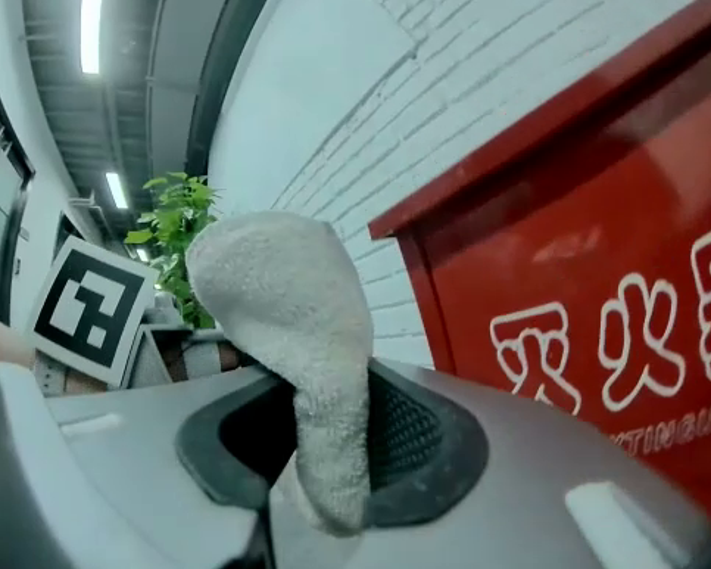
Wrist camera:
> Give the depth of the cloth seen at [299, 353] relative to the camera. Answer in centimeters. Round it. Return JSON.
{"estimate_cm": 9}
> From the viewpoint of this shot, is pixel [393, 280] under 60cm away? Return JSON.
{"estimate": true}
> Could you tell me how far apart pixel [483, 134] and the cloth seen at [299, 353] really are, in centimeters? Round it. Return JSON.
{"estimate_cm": 41}
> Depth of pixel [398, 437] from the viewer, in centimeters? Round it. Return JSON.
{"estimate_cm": 8}
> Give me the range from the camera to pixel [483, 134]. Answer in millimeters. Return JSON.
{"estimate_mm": 287}
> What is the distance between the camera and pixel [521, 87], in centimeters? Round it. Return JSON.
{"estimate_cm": 22}
